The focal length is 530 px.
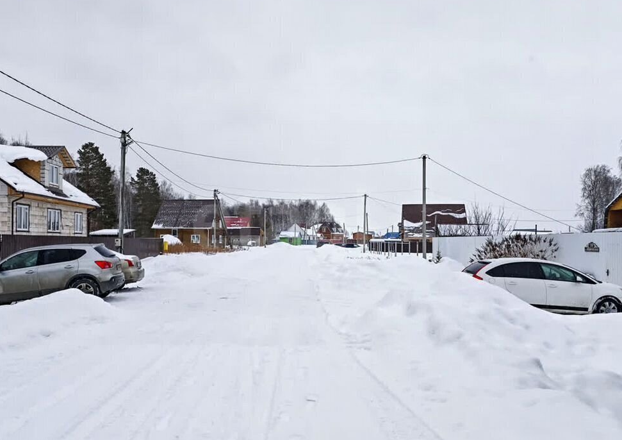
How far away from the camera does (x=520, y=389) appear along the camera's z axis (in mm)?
6088

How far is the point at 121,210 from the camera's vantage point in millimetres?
24885

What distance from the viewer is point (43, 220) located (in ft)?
104

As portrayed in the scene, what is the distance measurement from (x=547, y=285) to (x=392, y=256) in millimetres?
28391

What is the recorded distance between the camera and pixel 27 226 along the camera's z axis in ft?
98.6

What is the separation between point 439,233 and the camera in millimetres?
51369

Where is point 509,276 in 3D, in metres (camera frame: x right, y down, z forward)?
(4.92, 1.39, 13.43)

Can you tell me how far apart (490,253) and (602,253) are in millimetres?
5208

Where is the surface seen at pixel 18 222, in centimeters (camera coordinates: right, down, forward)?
(-1660, 17, 2910)

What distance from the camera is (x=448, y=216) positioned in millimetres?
75006

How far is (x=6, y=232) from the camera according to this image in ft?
92.5

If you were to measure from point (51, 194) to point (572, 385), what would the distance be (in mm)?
31367

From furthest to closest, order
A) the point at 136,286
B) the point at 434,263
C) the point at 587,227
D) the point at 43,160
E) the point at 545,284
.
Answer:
the point at 587,227 → the point at 43,160 → the point at 434,263 → the point at 136,286 → the point at 545,284

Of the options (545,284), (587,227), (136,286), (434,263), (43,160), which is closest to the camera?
(545,284)

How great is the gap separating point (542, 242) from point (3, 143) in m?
72.0

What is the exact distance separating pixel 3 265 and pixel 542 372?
13.7 m

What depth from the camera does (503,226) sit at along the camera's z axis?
4164 centimetres

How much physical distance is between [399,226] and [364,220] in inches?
183

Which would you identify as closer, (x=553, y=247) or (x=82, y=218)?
(x=553, y=247)

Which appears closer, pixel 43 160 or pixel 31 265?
pixel 31 265

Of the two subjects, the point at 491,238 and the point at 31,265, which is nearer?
the point at 31,265

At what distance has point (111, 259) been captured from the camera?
15.4 m

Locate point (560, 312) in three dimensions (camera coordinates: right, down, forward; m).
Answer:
(6.08, 2.26, 13.32)
